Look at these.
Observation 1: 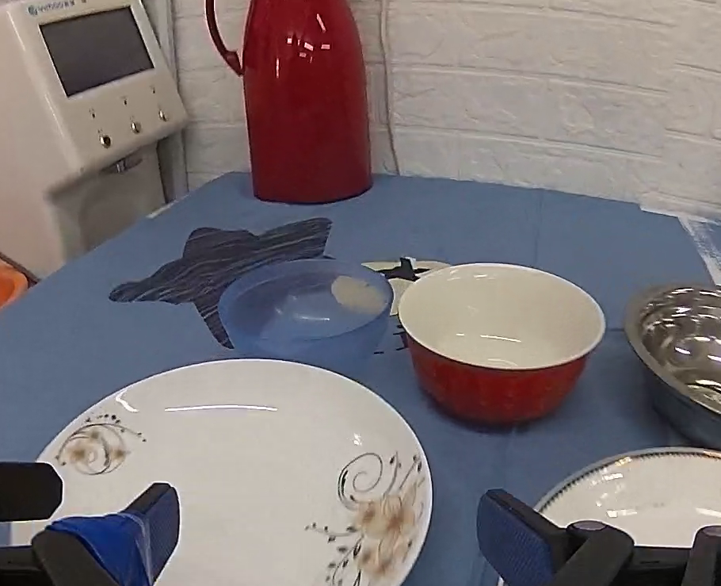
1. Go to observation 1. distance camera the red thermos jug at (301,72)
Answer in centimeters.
58.8 centimetres
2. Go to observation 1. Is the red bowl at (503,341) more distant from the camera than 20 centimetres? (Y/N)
Y
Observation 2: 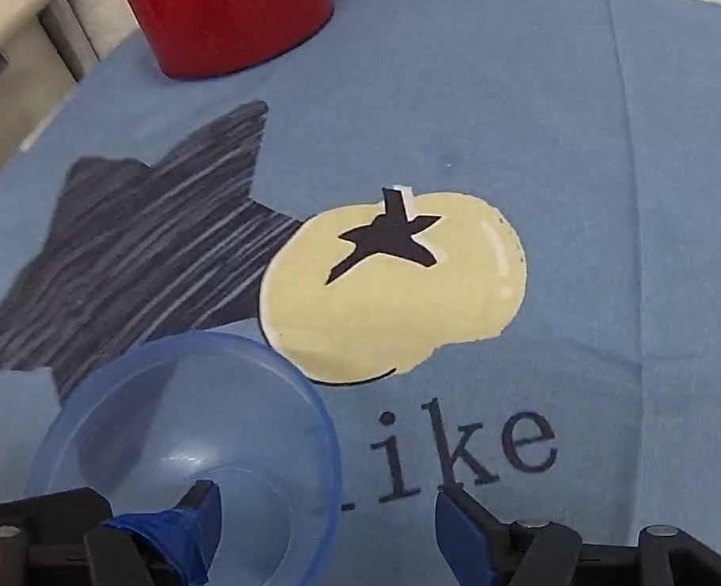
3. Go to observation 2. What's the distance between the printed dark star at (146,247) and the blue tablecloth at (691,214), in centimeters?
25.9 centimetres
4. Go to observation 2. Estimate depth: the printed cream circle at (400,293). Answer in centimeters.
23.4 centimetres
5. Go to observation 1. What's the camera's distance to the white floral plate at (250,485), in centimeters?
26.6 centimetres
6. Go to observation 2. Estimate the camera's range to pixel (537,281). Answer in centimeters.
22.4 centimetres
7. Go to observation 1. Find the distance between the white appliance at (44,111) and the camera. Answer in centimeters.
55.1 centimetres
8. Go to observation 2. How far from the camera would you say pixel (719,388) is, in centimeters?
18.0 centimetres
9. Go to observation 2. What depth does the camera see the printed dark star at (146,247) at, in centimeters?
28.6 centimetres
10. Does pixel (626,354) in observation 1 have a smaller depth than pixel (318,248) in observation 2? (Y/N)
N
